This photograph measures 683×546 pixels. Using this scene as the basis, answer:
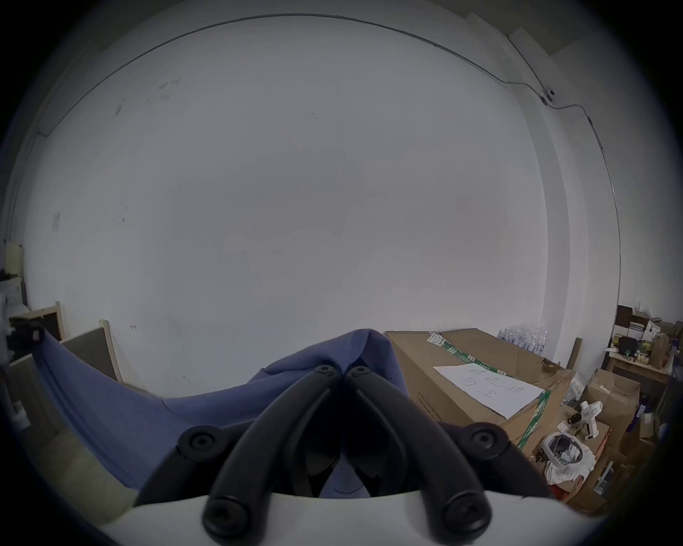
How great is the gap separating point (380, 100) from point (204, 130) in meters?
0.876

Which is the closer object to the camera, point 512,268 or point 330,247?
point 330,247

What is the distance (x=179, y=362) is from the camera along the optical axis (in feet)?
2.296

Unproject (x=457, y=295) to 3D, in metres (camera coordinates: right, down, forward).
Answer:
(0.581, 0.110, 0.900)

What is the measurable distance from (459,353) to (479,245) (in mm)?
603

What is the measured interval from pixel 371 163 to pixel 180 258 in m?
0.920

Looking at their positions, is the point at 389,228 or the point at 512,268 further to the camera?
the point at 512,268

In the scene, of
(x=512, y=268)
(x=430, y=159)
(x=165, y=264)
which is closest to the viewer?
(x=165, y=264)

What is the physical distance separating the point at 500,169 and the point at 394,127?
77.0 centimetres

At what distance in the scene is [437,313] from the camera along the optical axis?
2.912 feet

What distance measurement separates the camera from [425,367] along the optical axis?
0.534 meters

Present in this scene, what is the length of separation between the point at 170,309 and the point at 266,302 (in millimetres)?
474

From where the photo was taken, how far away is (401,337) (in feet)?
2.579

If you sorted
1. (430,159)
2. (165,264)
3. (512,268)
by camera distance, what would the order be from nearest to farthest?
(165,264)
(430,159)
(512,268)

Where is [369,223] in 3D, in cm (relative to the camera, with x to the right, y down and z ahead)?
(11.5, -20.6, 80.4)

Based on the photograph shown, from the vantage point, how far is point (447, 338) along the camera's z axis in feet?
2.572

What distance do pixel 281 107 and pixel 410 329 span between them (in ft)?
3.928

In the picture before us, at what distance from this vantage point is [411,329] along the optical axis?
0.869 metres

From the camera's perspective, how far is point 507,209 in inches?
36.76

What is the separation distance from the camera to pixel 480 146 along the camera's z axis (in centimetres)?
87.8

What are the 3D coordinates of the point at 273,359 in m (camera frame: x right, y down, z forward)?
(-0.285, 0.364, 0.777)

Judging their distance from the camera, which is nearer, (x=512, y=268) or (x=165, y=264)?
(x=165, y=264)

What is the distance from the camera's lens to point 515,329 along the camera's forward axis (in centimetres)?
101.0
